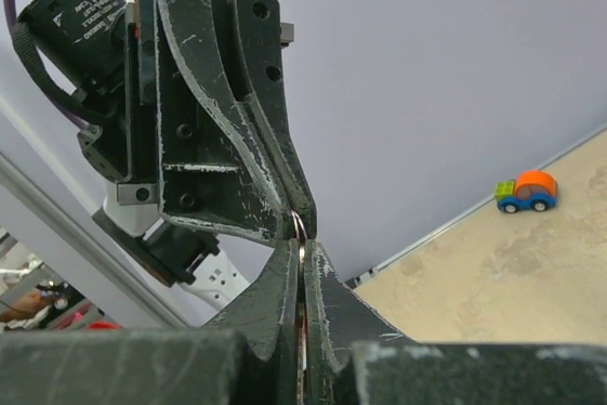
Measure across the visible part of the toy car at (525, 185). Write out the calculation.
True size ≈ 6.1 cm
Opposite edges: (525, 173), (526, 208)
Apparent size = sqrt((526 - 525)^2 + (208 - 173)^2) = 35 px
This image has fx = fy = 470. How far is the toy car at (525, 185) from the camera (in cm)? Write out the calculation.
Depth = focal length * true size / apparent size = 470 * 6.1 / 35 = 81.9 cm
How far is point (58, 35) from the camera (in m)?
0.251
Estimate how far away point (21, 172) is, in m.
0.725
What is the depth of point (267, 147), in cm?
17.3
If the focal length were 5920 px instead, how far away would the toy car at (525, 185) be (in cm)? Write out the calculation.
Depth = focal length * true size / apparent size = 5920 * 6.1 / 35 = 1031.8 cm
